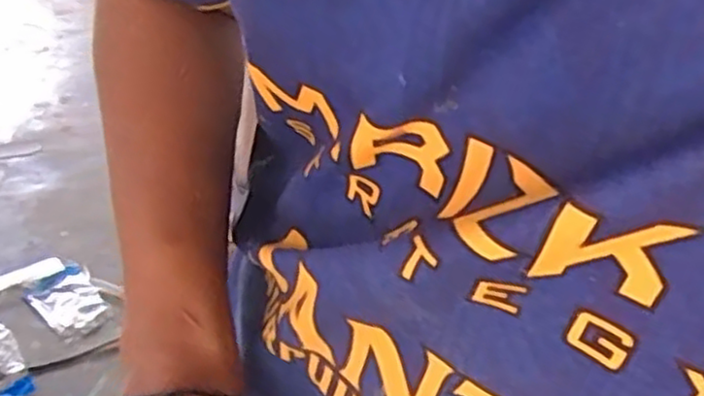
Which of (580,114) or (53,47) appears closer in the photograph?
(580,114)

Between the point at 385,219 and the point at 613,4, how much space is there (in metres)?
0.113

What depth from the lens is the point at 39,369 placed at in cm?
138.2

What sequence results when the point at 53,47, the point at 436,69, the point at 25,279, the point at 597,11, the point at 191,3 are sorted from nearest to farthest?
the point at 597,11, the point at 436,69, the point at 191,3, the point at 25,279, the point at 53,47

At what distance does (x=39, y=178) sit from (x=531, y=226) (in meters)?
1.901

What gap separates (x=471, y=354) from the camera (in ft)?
0.763

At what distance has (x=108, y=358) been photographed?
1373mm

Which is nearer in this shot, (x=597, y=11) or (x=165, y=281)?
(x=597, y=11)

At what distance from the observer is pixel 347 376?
278mm

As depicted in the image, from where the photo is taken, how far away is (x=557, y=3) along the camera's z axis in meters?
0.176

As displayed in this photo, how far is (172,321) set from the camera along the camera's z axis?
0.977 ft

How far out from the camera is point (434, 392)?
0.249m

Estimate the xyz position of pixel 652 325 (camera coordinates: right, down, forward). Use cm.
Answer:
(7.6, 3.2, 19.1)

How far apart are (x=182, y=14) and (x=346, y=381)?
204mm

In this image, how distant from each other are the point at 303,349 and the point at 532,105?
0.145 m

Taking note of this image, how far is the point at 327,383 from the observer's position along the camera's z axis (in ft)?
0.950

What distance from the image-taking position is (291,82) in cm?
24.5

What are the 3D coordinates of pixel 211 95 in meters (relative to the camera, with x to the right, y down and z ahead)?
(-0.075, -0.054, 0.364)

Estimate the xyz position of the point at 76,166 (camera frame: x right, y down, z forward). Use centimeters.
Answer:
(-77.7, -8.8, 192.1)

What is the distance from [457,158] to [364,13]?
54 mm

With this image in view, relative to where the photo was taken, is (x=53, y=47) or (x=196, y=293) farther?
(x=53, y=47)

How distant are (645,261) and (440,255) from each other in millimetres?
54

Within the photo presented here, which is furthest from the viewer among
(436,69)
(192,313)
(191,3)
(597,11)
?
(191,3)
